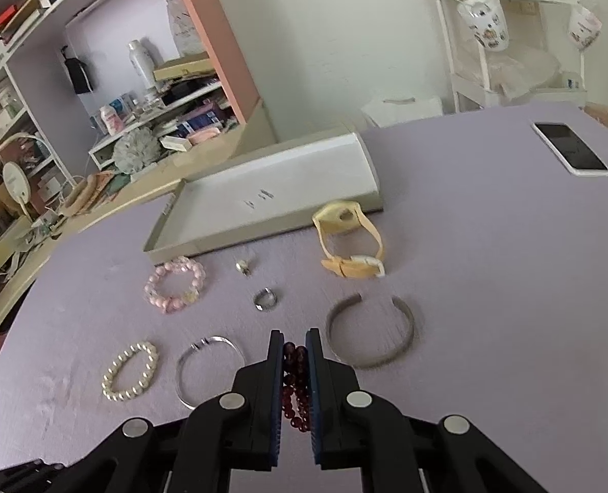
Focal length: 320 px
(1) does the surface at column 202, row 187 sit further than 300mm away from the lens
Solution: Yes
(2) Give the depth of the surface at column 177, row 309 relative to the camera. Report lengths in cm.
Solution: Roughly 31.0cm
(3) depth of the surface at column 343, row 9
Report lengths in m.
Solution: Roughly 0.704m
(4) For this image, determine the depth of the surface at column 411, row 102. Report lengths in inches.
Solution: Roughly 33.4in
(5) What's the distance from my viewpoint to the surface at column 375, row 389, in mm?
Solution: Roughly 196mm
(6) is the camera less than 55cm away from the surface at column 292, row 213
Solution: Yes
